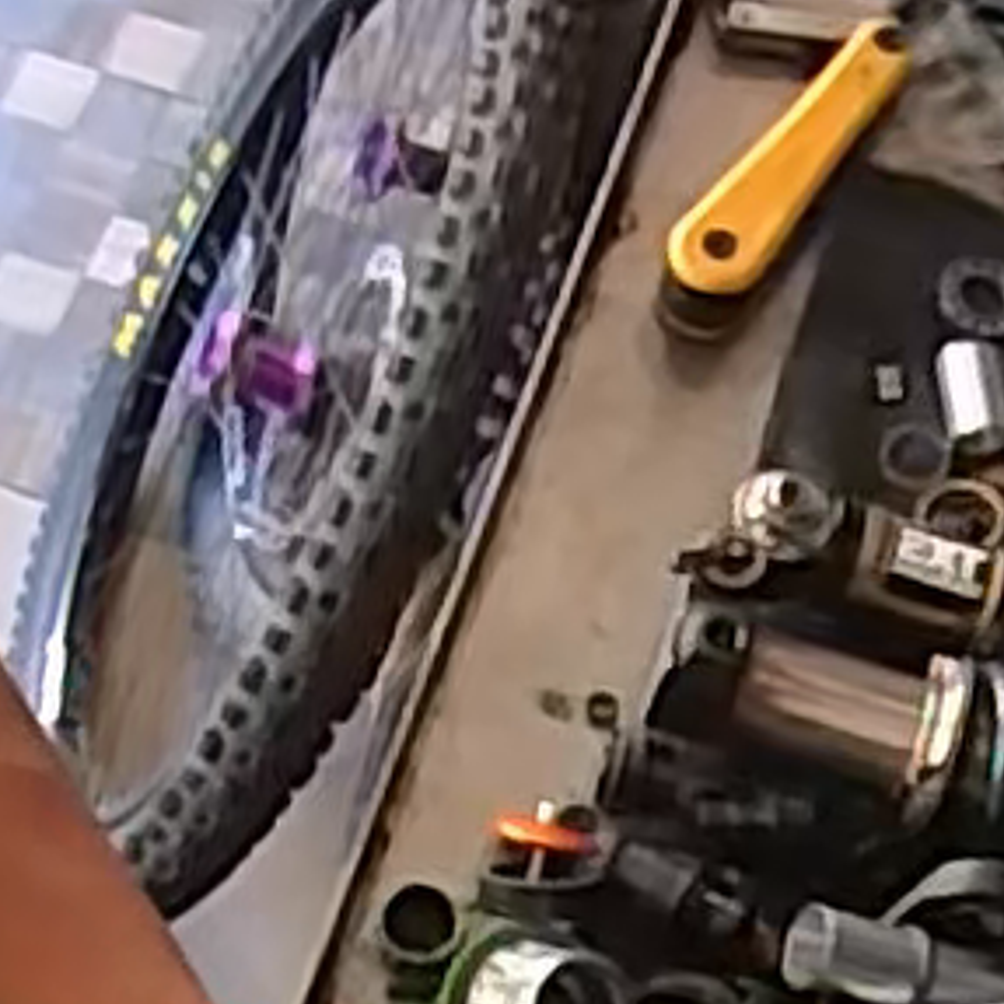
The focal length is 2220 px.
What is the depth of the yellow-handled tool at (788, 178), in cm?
73.7
